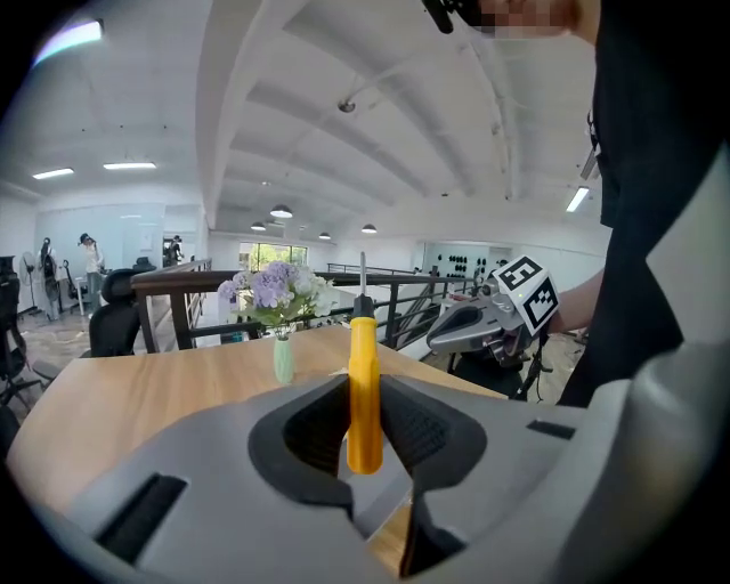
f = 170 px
<question>How far off is the spot at pixel 282,395 from whoever took this picture in cm?</question>
<answer>approx. 7.5 cm</answer>
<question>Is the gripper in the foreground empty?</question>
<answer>No, it is holding a screwdriver.</answer>
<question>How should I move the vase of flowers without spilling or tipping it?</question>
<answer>Grip the vase body gently, keeping it upright</answer>
<question>Camera-to-spot at pixel 371,276 range in cm?</question>
<answer>approx. 122.8 cm</answer>
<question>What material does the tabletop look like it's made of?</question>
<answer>Light-coloured wood</answer>
<question>How far does the camera sit from the yellow handle at 365,387 in cm?</question>
<answer>approx. 10.7 cm</answer>
